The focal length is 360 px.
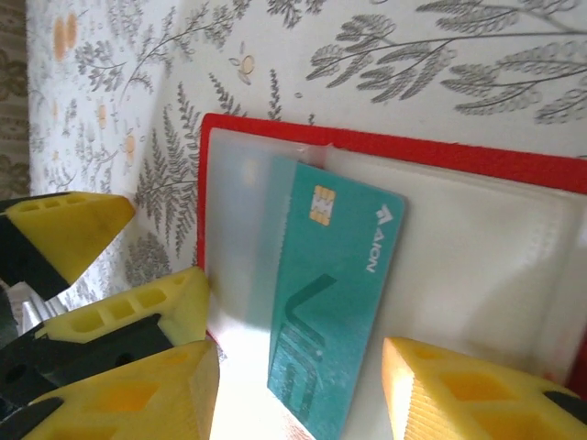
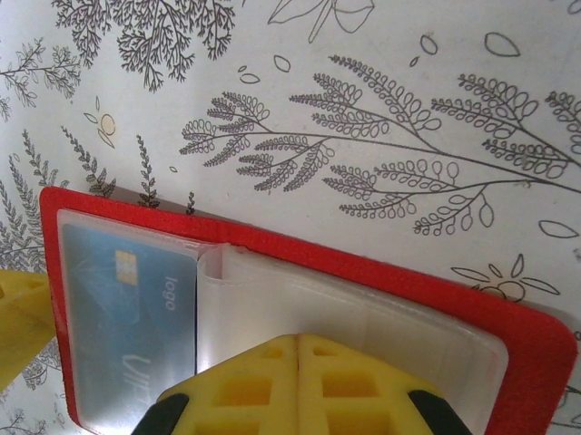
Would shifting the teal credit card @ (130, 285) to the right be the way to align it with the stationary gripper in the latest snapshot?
Yes.
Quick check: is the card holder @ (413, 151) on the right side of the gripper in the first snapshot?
Yes.
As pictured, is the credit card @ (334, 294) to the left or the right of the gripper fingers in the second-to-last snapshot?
right
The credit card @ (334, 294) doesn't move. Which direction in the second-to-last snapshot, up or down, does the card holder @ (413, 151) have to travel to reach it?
down
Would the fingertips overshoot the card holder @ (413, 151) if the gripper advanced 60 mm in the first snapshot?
Yes.
